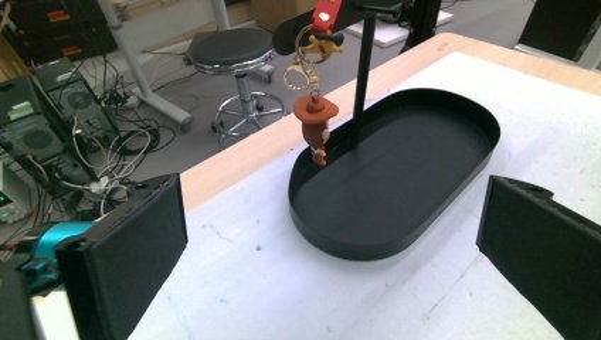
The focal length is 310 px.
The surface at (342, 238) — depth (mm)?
311 millimeters
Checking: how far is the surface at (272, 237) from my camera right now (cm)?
32.0 centimeters
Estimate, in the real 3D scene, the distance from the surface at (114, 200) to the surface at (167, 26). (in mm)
942 millimeters
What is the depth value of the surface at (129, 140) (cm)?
146.6 centimeters
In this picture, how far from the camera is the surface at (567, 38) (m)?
1.680 meters
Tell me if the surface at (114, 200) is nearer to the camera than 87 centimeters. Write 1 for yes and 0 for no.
0
